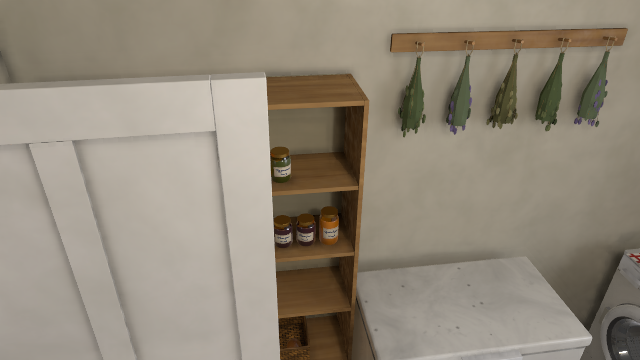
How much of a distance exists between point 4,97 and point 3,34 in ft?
3.058

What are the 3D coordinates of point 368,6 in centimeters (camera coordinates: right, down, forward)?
(17.9, -64.0, 168.9)

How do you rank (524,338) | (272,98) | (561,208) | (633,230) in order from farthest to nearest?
(633,230)
(561,208)
(524,338)
(272,98)

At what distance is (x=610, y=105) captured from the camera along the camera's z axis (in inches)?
81.54

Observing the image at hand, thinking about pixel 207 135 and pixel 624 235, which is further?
pixel 624 235

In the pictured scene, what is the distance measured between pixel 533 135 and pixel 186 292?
1680 millimetres

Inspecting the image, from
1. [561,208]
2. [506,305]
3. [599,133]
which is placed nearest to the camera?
[506,305]

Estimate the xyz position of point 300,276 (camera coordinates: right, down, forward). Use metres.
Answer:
(-0.095, 0.468, 2.222)

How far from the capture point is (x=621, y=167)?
7.435 feet

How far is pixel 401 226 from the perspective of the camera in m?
2.244

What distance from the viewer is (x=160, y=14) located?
5.238 feet

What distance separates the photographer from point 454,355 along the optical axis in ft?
5.857

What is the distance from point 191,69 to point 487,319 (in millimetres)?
1571

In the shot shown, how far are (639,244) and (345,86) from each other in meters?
2.051

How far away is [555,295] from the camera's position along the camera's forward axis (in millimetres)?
2062

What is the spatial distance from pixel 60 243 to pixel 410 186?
4.904ft

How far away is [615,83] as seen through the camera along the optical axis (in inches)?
79.39

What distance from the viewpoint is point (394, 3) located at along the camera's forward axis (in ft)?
5.571

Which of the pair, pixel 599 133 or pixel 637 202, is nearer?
pixel 599 133

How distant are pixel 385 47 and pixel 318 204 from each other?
0.747 meters

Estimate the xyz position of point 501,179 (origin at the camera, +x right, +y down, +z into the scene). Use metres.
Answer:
(0.869, -0.002, 2.191)

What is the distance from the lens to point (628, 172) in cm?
229.0

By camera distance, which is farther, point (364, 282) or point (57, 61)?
point (364, 282)
